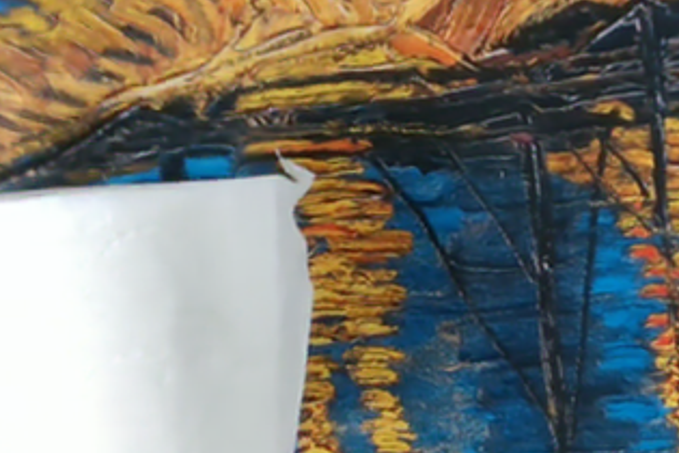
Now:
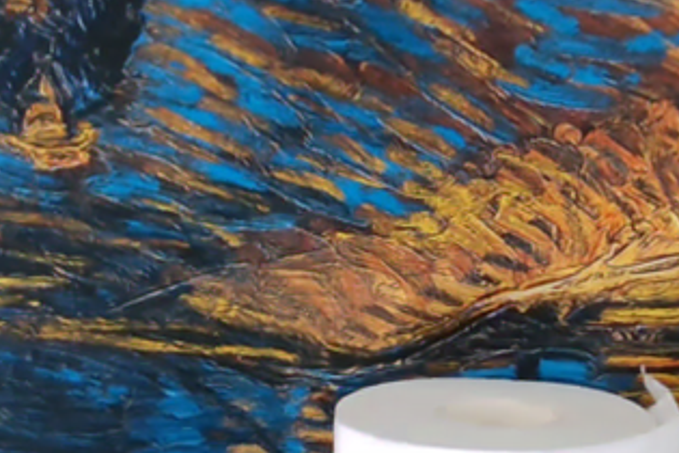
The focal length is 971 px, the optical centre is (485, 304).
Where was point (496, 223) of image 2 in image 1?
[112, 15]
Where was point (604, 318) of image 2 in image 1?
[239, 106]
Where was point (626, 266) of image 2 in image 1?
[251, 47]
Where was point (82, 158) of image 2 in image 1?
out of view
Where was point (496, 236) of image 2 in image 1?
[114, 29]
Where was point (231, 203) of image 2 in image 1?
out of view
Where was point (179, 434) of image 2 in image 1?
out of view
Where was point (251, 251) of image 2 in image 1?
out of view
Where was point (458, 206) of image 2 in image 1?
out of view
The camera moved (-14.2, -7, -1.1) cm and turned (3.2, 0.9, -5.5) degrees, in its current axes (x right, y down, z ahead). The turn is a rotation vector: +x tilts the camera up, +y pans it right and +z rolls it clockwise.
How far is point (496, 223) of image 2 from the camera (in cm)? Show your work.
In image 1: (112, 15)
Lens distortion: small
Corrected for the turn = (112, 15) rotated by (-3.2, -0.9, 5.5) degrees = (127, 37)
Parallax in x = 127 - 496 = -369 px
Pixels from centre = 127 - 485 = -358 px
Depth = (focal length · move right - pixels from centre · move ahead) / parallax = (971 · (-14.2) - (-358) · (-1.1)) / (-369) = (-13788.2 - 393.8) / (-369) = -14182 / (-369) = 38.4 cm
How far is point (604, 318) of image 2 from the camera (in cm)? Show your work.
In image 1: (239, 106)
Lens distortion: small
Corrected for the turn = (239, 106) rotated by (-3.2, -0.9, 5.5) degrees = (243, 138)
Parallax in x = 243 - 604 = -361 px
Pixels from centre = 243 - 485 = -242 px
Depth = (focal length · move right - pixels from centre · move ahead) / parallax = (971 · (-14.2) - (-242) · (-1.1)) / (-361) = (-13788.2 - 266.2) / (-361) = -14054.4 / (-361) = 38.9 cm
